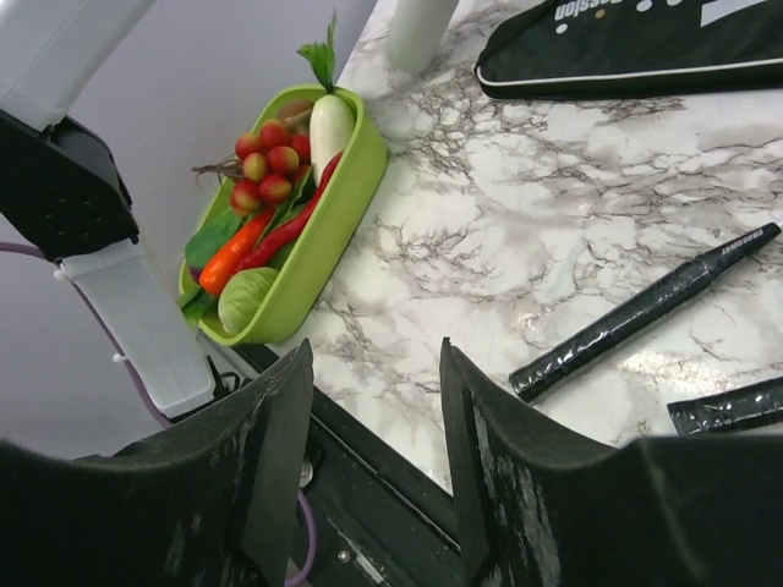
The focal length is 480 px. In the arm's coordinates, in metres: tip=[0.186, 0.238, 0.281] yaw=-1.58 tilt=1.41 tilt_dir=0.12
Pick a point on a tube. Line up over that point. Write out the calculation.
Tube: at (680, 284)
Where the gripper would land: (631, 464)
Offset right in the picture ~ 0.066 m
Offset up in the picture ~ 0.109 m
Picture right, in the arm's axes = (cos(yaw), sin(yaw)) = (cos(-1.58), sin(-1.58)) = (-0.009, -1.000)
Picture up, in the arm's axes = (-sin(yaw), cos(yaw)) = (1.000, -0.009)
Move = offset right * picture right + offset up * picture up = 0.066 * (-0.009, -1.000) + 0.109 * (1.000, -0.009) = (0.108, -0.067) m
New position = tip + move = (0.186, 0.238) + (0.108, -0.067) = (0.294, 0.171) m
Distance to move = sqrt(0.108**2 + (-0.067)**2) = 0.127 m
Lined up before moving (within 0.02 m)? 0.127 >= 0.02, so no
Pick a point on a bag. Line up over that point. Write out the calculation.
Bag: at (571, 49)
Where the gripper would land: (631, 464)
Offset right in the picture ~ 0.046 m, after correcting for the viewing angle (in raw pixels, the point is left of the landing spot)
Offset up in the picture ~ 0.375 m
Picture right, in the arm's axes = (cos(yaw), sin(yaw)) = (cos(-1.58), sin(-1.58)) = (-0.009, -1.000)
Picture up, in the arm's axes = (-sin(yaw), cos(yaw)) = (1.000, -0.009)
Move = offset right * picture right + offset up * picture up = 0.046 * (-0.009, -1.000) + 0.375 * (1.000, -0.009) = (0.375, -0.049) m
New position = tip + move = (0.186, 0.238) + (0.375, -0.049) = (0.561, 0.189) m
Distance to move = sqrt(0.375**2 + (-0.049)**2) = 0.378 m
Lined up before moving (within 0.02 m)? 0.378 >= 0.02, so no
